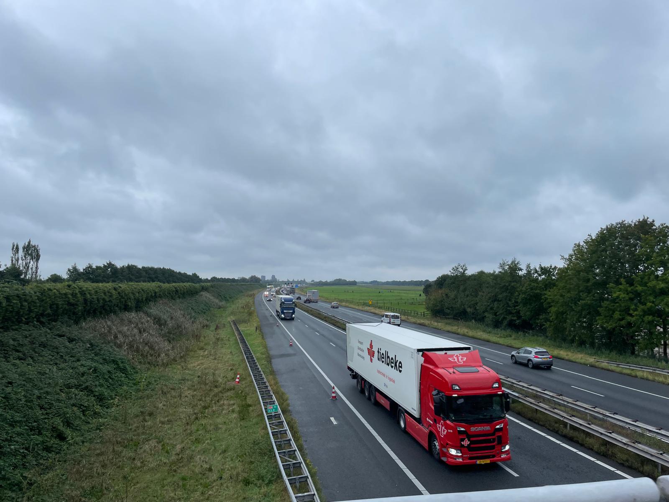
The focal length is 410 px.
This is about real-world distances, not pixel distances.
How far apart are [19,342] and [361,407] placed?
1792cm

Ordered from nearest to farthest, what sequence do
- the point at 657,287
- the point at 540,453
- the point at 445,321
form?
1. the point at 540,453
2. the point at 657,287
3. the point at 445,321

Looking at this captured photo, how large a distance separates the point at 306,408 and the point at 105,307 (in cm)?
2189

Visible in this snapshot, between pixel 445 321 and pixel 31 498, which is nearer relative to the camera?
pixel 31 498

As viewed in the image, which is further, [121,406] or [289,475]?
[121,406]

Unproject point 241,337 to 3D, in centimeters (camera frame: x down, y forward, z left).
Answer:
(900, 4241, 960)

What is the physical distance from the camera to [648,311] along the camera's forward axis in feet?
121

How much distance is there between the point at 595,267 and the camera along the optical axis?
1705 inches

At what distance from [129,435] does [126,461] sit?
8.34 feet

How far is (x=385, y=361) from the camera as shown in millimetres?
19328

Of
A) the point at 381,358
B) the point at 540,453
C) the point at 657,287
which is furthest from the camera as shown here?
the point at 657,287

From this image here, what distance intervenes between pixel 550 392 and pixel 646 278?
24.3 m

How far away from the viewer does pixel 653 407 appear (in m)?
21.7

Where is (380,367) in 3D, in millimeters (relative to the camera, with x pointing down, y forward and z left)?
(5709, 20125, -2253)

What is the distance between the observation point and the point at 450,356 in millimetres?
15789

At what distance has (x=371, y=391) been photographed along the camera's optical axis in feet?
72.7

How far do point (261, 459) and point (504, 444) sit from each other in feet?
28.1

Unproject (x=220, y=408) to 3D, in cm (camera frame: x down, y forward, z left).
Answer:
(818, 2119, 590)

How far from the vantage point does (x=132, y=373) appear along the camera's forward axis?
26.5 m

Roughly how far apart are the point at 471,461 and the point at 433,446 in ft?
5.24

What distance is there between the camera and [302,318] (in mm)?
71188

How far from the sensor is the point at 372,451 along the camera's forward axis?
51.4ft

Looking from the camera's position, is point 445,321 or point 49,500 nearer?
point 49,500
